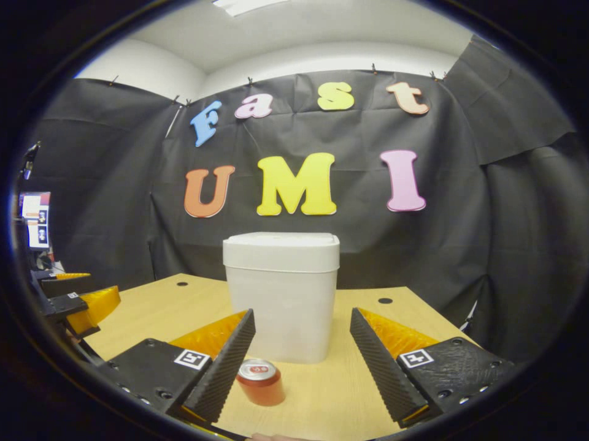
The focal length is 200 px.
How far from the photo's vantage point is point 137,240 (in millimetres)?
874

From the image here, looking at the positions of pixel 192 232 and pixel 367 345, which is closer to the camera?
pixel 367 345

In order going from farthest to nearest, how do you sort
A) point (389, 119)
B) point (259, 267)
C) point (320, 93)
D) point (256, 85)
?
point (256, 85)
point (320, 93)
point (389, 119)
point (259, 267)

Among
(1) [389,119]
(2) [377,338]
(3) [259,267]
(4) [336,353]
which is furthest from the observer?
(1) [389,119]

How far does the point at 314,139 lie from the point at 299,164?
0.524 ft

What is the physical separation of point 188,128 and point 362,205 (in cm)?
119.4

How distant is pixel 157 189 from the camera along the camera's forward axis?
3.174 ft

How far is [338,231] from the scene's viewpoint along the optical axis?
30.42 inches

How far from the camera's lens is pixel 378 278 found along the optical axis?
2.406 ft

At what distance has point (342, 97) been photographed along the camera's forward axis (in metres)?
0.797

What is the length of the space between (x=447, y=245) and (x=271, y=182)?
0.842m

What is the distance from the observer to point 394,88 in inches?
27.39

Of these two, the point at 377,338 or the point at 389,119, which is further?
the point at 389,119

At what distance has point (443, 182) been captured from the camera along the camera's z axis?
25.32 inches

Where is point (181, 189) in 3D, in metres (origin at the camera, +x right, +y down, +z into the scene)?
(-0.637, -0.202, 0.964)

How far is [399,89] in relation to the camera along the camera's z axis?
2.254 ft

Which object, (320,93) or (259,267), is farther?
(320,93)

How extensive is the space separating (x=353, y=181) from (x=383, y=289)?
0.530 m

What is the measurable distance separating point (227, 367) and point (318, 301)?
0.240m

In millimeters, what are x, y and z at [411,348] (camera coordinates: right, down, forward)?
(64, 81, 71)

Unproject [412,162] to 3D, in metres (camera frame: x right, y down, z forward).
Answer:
(0.491, -0.285, 0.681)

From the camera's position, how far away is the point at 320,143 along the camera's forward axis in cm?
81.9

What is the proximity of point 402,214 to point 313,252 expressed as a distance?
57.4cm
